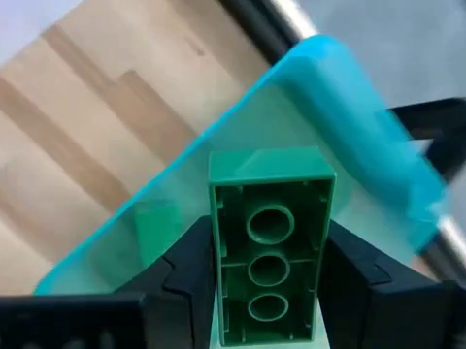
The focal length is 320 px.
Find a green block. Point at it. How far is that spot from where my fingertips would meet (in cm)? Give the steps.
Where the fingertips would meet: at (262, 229), depth ≈ 10.9 cm
Green block: at (271, 183), depth ≈ 8.2 cm
Forward = object depth − fingertip depth = 8.2 − 10.9 = -2.7 cm
Right of the fingertips ≈ 0.0 cm
Down from the fingertips ≈ -1.6 cm
Distance = √(forward² + right² + down²) = √((-2.7)² + 0.0² + (-1.6)²) = 3.1 cm
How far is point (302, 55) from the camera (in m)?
0.16
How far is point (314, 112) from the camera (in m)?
0.21
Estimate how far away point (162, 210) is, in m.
0.17
